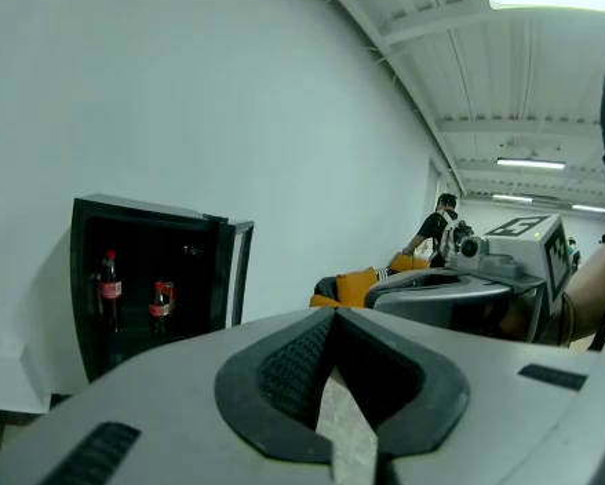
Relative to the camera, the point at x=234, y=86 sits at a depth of 811 mm.
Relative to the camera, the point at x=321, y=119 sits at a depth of 1195 mm.
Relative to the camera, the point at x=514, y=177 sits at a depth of 2889 mm.
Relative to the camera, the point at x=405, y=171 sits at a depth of 2181 mm.
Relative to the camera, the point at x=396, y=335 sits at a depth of 79 mm.
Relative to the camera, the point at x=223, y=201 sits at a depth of 958 mm.
